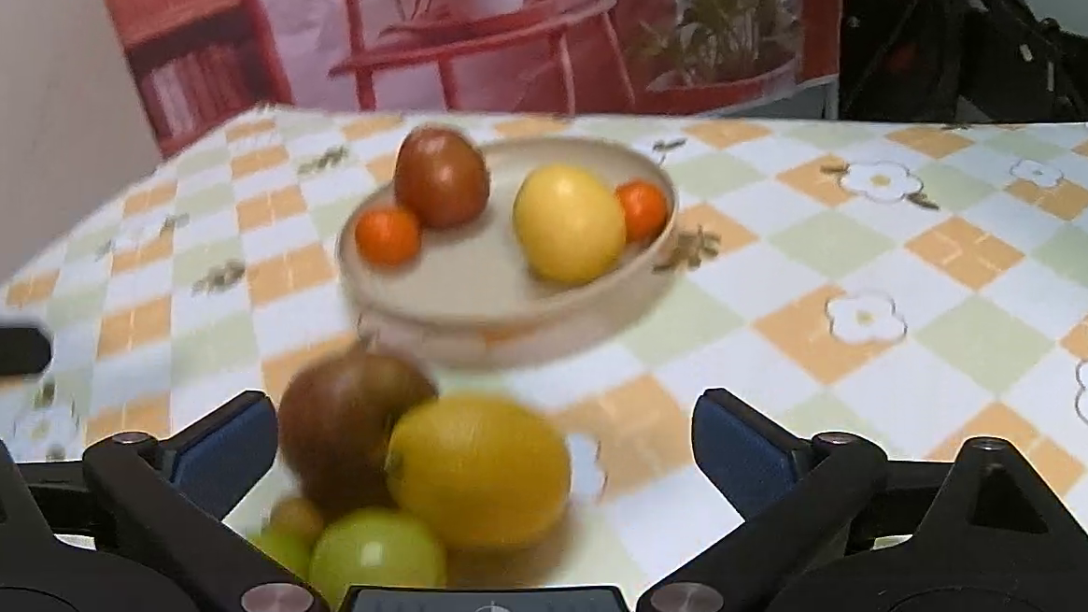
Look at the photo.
Q: Does the yellow fruit at (477, 467) span less than 90 millimetres in width?
A: yes
Q: Should the brownish apple be moved right or left so that it lands in the horizontal middle of the photo?
A: right
Q: Where the yellow fruit at (477, 467) currently is, that's where the brownish apple at (348, 421) should go; what's the move in the camera's left/right, up/down and forward/back directions? Answer in millimetres. Use signs: + is left and down and forward.
A: [-46, 6, -30]
